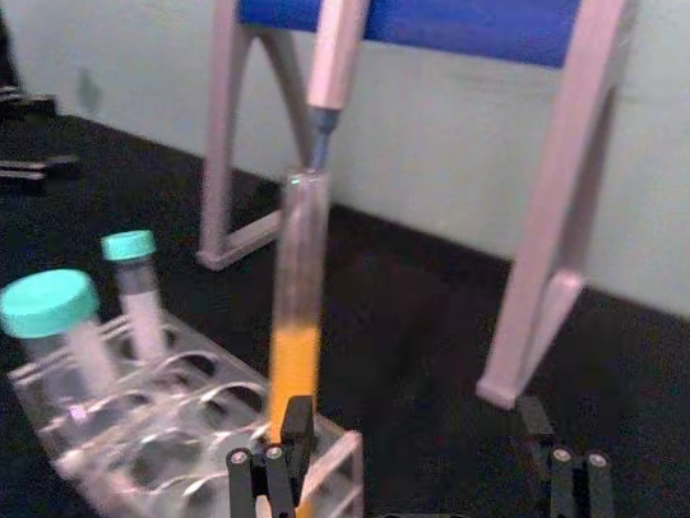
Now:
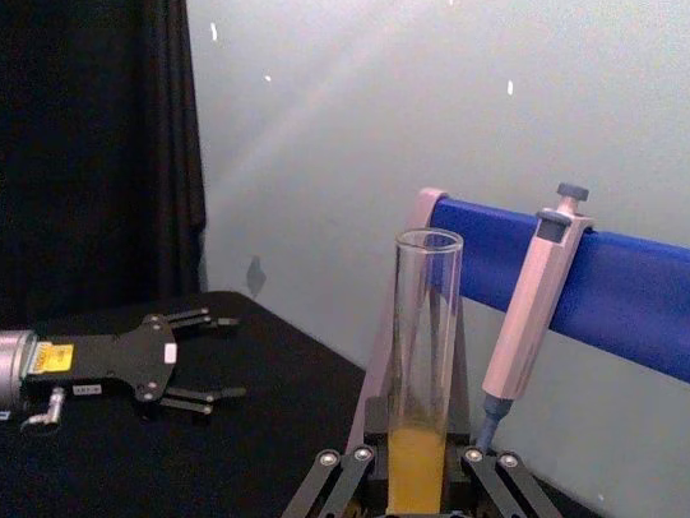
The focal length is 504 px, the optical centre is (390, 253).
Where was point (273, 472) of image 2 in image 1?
hidden
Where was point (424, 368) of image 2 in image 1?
moved
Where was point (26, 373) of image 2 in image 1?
out of view
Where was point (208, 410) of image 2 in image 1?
[35, 176]
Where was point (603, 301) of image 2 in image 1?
out of view
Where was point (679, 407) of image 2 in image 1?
[499, 125]
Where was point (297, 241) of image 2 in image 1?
[126, 39]
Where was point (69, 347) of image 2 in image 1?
out of view
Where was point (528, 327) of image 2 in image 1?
[343, 30]
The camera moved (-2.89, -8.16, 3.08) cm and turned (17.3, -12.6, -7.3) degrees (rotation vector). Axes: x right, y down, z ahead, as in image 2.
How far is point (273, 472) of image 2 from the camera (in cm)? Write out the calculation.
Same point in image 1: hidden, so can't triangulate
Estimated depth: about 46.2 cm
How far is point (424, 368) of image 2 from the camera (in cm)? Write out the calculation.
Same point in image 1: it moved, so can't triangulate
Estimated depth: about 12.8 cm
